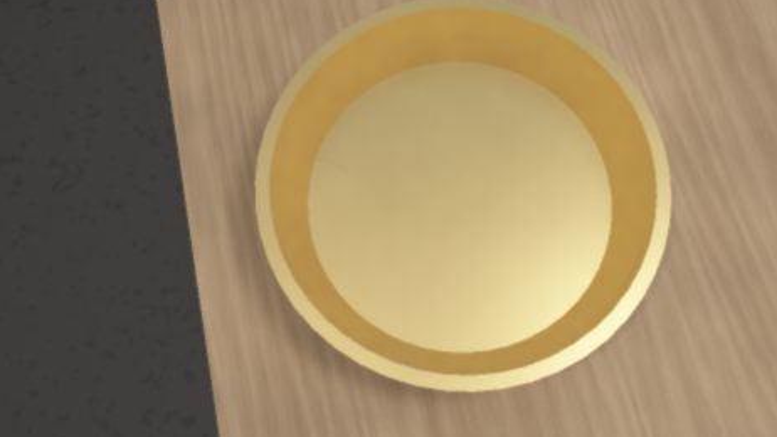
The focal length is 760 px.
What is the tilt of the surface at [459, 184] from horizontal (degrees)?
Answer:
Roughly 0 degrees
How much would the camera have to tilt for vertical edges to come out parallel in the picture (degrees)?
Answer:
Roughly 74 degrees
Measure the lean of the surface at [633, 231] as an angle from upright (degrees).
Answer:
Roughly 23 degrees
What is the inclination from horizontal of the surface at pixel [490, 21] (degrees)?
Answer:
Roughly 74 degrees
